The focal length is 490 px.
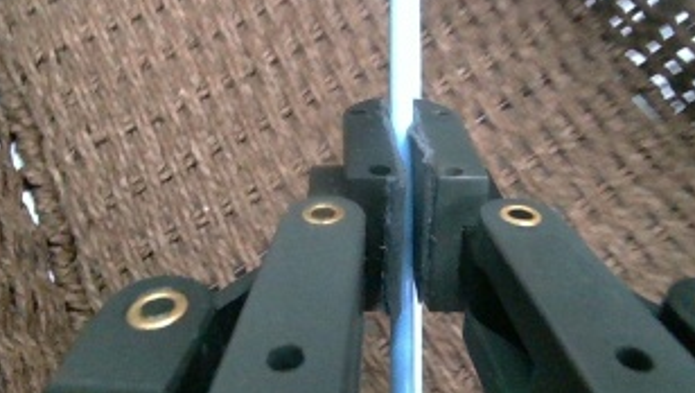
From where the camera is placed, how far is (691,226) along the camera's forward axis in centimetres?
19.3

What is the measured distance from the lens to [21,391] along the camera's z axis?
124 millimetres

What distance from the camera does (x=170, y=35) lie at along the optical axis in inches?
8.47

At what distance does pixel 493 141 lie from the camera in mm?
202

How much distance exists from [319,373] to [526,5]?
22.1 centimetres

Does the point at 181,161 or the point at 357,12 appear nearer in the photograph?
the point at 181,161

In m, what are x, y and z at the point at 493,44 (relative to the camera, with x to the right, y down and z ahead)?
(0.066, -0.069, 0.217)

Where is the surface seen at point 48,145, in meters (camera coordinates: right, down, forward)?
(-0.120, -0.020, 0.198)

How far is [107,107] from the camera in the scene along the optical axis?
20.4cm

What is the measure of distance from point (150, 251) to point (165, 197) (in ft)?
0.071

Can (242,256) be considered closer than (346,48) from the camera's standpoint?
Yes

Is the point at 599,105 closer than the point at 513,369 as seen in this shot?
No

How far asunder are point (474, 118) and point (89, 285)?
6.45 inches

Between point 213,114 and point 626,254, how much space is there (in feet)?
0.574

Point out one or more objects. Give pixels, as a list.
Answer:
- blue wire (402,25)

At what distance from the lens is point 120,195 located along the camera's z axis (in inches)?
7.56

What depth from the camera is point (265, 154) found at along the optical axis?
199 mm

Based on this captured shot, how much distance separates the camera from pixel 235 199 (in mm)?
193
